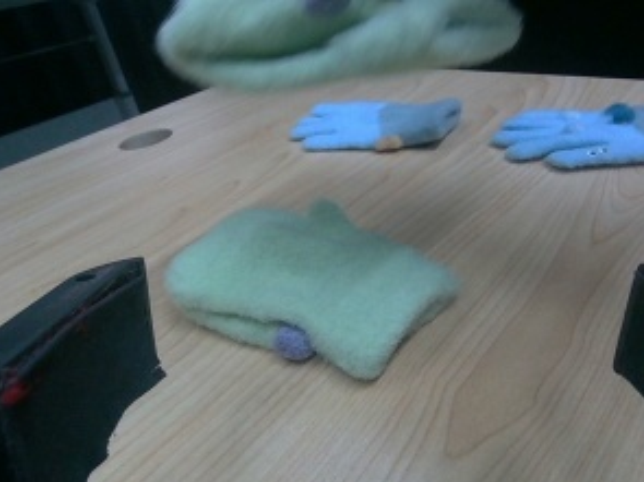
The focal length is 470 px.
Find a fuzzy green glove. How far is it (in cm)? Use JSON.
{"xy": [291, 280], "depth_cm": 18.8}
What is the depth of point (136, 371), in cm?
8.4
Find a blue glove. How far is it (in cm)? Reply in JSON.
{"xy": [380, 125], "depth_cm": 34.0}
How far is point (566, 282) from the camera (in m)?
0.19
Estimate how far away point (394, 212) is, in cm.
26.0
